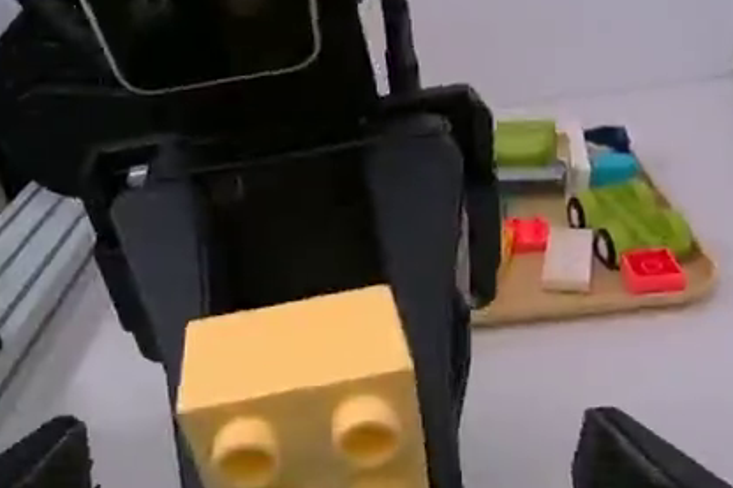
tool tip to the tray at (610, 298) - 16 inches.
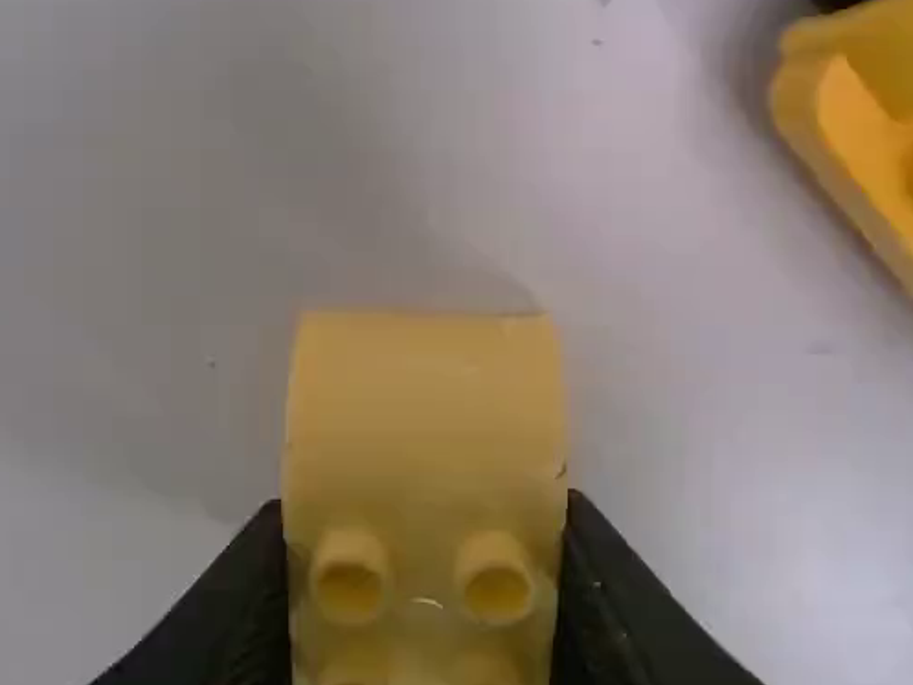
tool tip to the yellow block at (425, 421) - 1 inch.
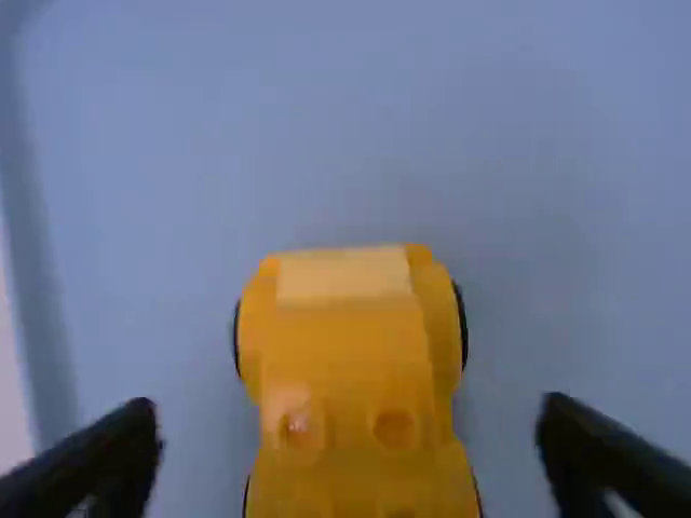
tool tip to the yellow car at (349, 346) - 1 inch.
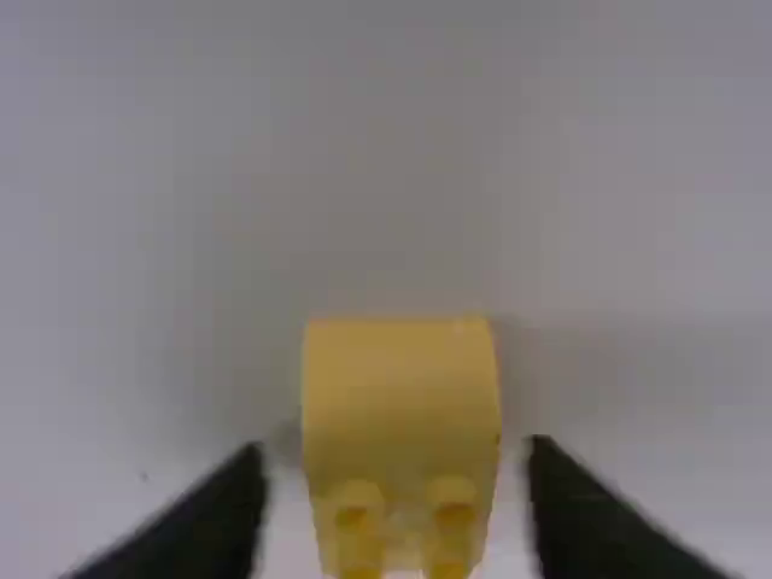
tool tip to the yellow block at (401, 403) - 1 inch.
